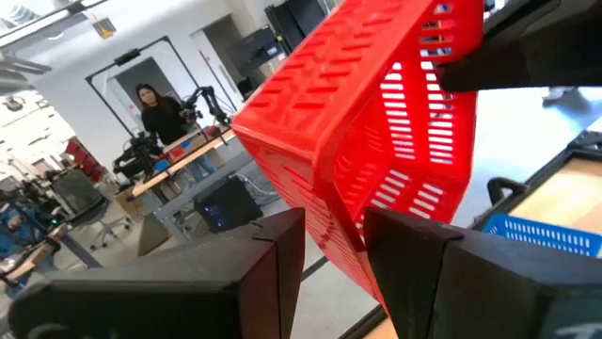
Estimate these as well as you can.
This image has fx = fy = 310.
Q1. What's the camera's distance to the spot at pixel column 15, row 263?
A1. Roughly 220 centimeters.

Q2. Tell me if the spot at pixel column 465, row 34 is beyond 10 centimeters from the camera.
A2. Yep.

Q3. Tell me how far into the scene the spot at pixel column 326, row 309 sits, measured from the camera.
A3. Roughly 166 centimeters.

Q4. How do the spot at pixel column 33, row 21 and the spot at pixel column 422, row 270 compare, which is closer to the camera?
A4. The spot at pixel column 422, row 270.

